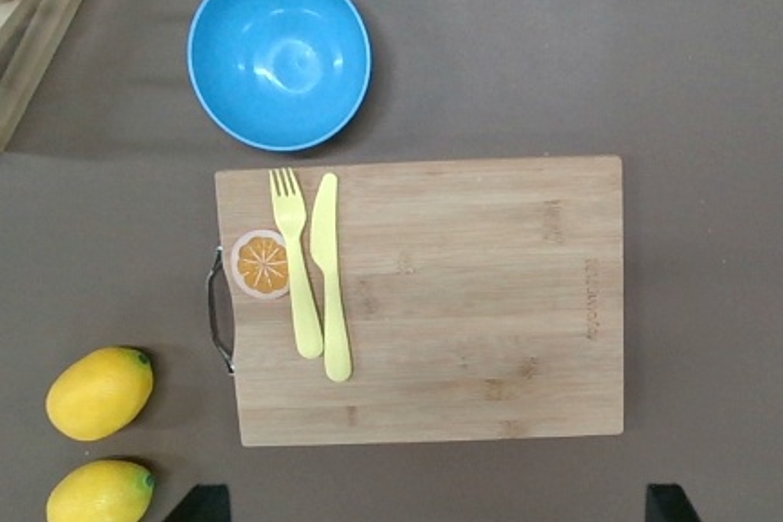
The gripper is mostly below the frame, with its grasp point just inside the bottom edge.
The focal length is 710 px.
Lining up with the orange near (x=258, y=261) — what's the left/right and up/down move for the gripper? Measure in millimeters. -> 175 mm left, then 4 mm up.
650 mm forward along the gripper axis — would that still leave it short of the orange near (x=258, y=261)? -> No.
